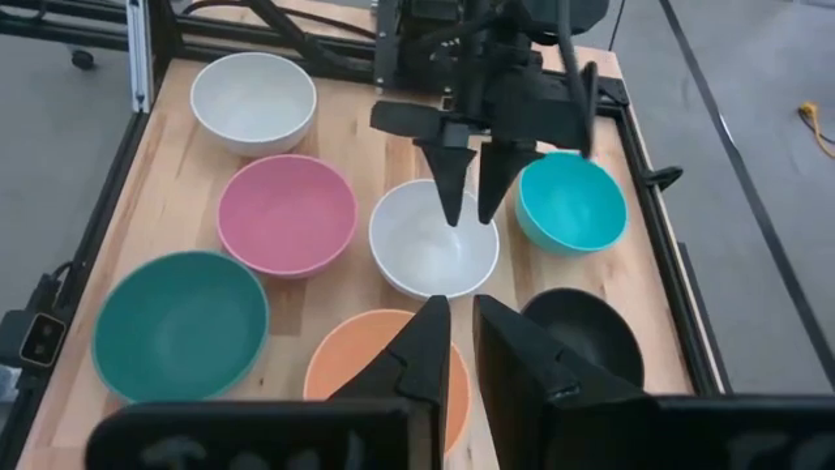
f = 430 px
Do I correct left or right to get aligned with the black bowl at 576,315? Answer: right
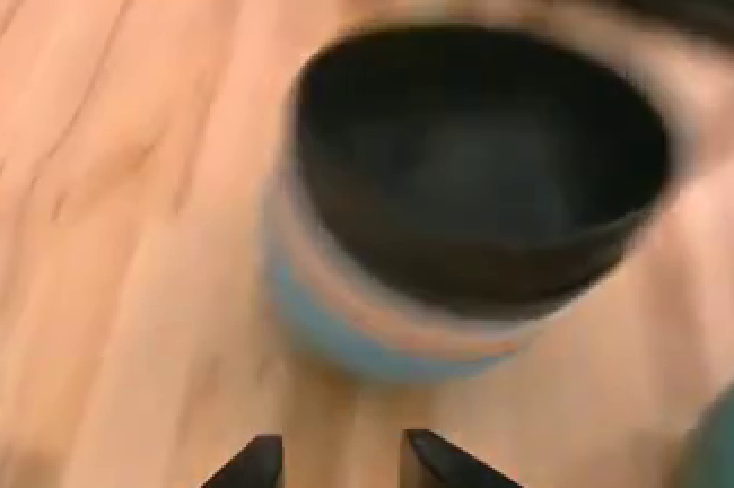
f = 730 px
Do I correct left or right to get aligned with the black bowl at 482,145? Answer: right
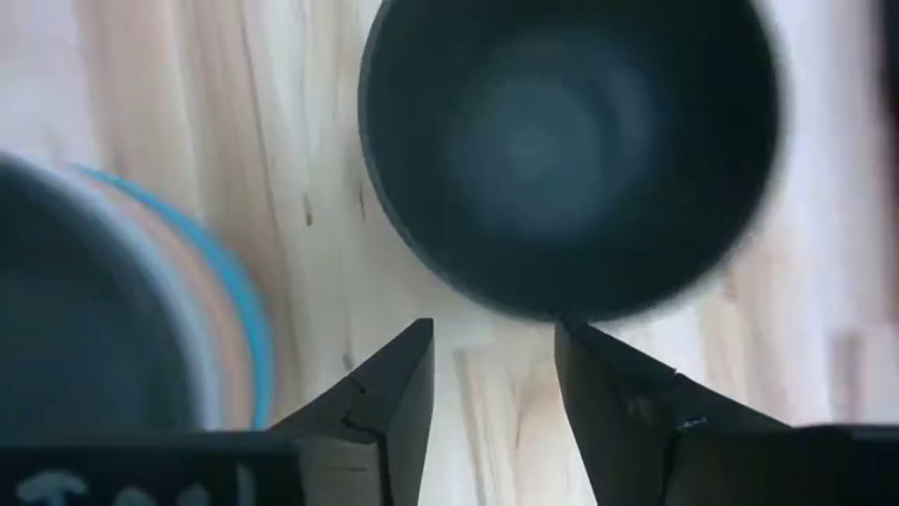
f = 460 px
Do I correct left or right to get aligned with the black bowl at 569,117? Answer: right
